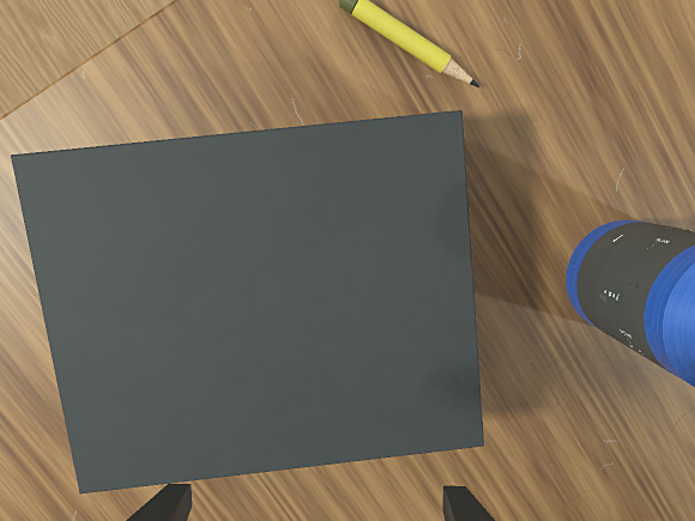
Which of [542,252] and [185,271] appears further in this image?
[542,252]

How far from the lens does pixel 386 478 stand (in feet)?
1.134

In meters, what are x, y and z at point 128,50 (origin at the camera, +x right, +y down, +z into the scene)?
(-0.116, -0.111, 0.300)

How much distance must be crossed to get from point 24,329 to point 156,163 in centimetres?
14.6

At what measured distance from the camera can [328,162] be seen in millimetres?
256

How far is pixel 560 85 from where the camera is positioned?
31.0 cm

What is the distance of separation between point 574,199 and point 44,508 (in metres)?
0.364

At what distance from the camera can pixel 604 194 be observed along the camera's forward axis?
32.1 cm

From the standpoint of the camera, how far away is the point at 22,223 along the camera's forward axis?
1.027ft

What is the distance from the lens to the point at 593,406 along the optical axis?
342 millimetres

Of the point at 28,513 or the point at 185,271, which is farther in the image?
the point at 28,513

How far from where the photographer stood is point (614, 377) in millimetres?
340

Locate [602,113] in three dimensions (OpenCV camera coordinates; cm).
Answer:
(14.3, -8.3, 31.3)

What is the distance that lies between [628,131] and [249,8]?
22.0 cm

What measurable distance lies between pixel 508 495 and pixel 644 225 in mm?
184

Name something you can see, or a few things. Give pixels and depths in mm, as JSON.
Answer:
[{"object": "pen", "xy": [403, 36], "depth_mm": 293}, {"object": "box", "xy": [258, 298], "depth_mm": 266}, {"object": "bottle", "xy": [664, 297], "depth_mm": 233}]

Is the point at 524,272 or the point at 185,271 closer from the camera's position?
the point at 185,271

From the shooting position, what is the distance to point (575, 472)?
1.146ft
